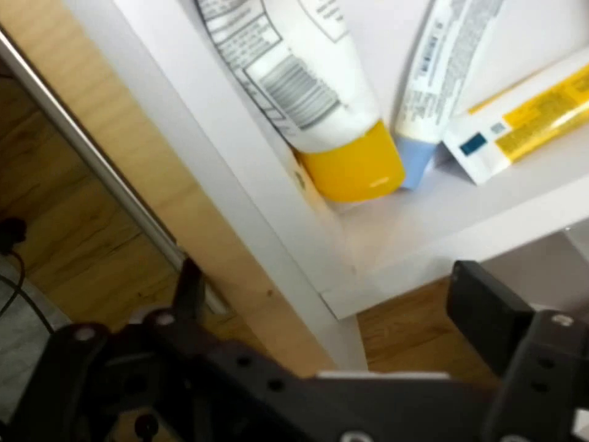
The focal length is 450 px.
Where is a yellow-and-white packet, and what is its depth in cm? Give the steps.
Position in the image: (546, 110)
Edge pixels: (534, 75), (567, 132)
Apparent size = √((567 − 534)² + (132 − 75)²) = 66 px
Actual size ≈ 2.6 cm
Depth = focal length × actual size / apparent size = 450 × 2.6 / 66 = 17.7 cm
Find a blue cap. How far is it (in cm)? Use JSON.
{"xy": [415, 159], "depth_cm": 18.3}
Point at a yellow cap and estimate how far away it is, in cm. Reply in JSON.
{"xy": [353, 166], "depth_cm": 16.8}
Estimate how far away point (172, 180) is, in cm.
13.6
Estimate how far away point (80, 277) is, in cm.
115.9
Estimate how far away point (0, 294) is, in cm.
119.7
